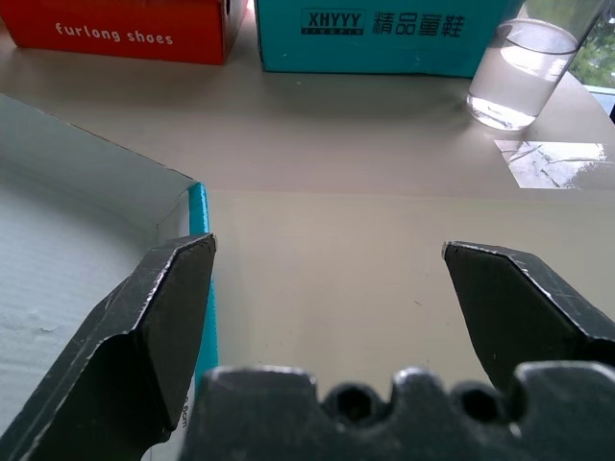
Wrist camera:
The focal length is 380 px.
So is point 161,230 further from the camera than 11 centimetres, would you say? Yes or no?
Yes.
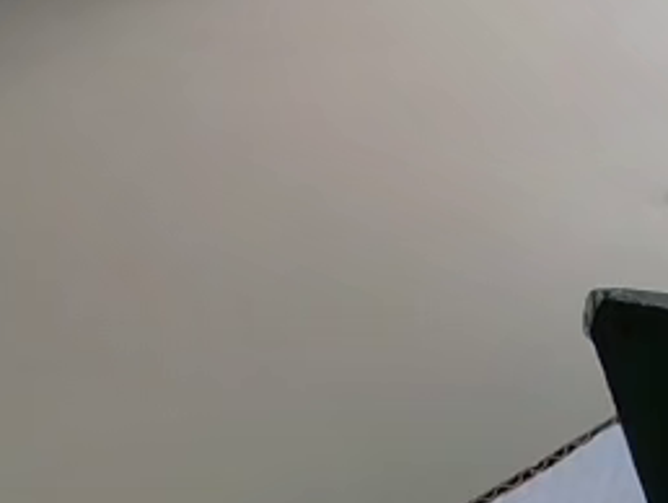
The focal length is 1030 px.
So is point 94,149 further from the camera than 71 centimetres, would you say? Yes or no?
No.
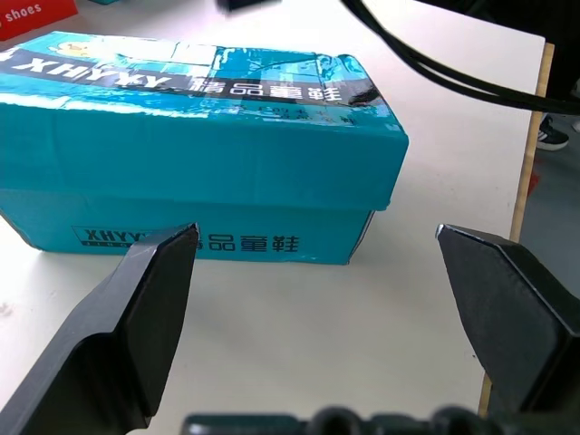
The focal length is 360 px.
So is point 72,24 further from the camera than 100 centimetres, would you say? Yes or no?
No.
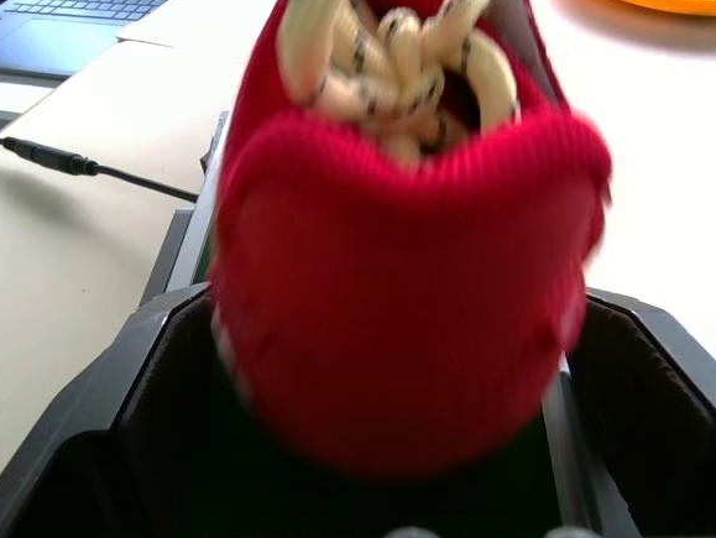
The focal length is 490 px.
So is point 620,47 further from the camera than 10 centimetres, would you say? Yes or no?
Yes.
